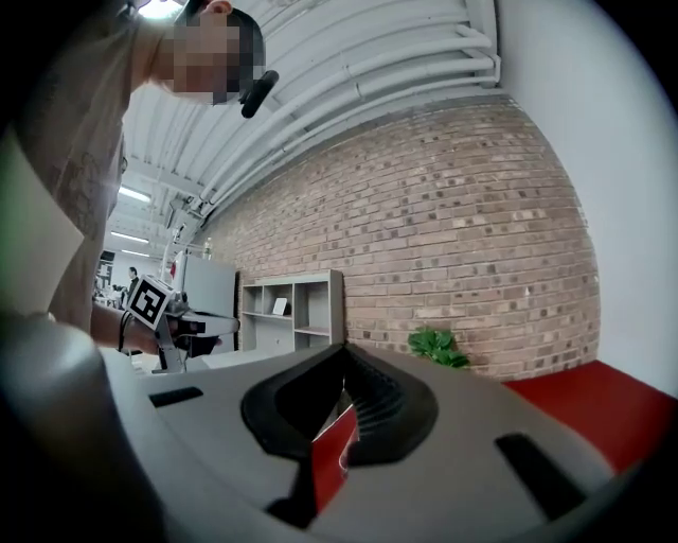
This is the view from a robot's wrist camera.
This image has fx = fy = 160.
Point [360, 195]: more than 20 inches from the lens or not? Yep.
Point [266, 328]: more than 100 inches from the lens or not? Nope.
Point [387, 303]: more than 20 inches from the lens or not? Yep.
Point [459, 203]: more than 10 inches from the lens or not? Yep.
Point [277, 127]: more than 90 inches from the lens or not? Nope.
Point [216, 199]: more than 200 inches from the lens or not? Nope.
